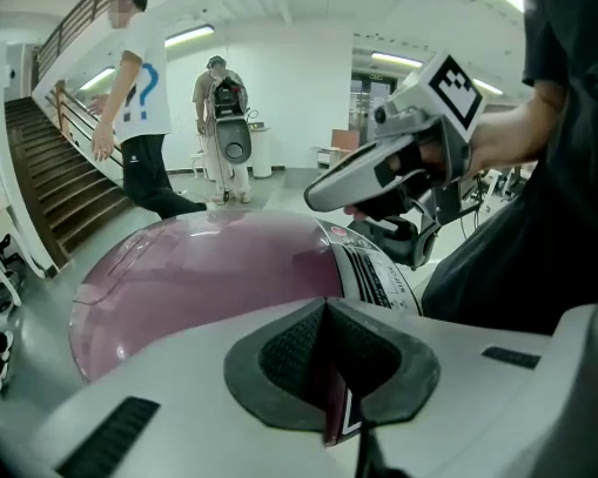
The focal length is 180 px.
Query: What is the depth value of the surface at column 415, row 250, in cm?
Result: About 88.3 cm
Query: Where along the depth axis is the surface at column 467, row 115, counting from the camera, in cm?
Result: About 8.5 cm
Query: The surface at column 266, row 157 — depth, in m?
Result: About 2.527 m
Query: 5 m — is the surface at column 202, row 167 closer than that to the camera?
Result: Yep
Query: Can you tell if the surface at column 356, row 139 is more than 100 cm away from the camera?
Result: Yep
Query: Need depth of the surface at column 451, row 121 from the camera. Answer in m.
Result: About 0.089 m
